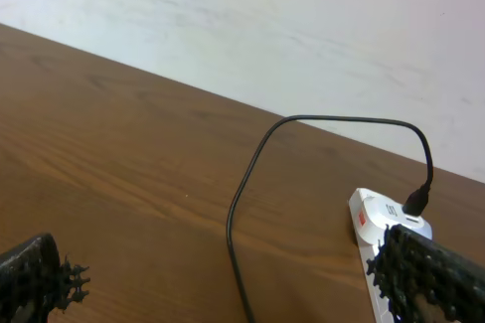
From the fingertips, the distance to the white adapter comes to 29.0 cm.
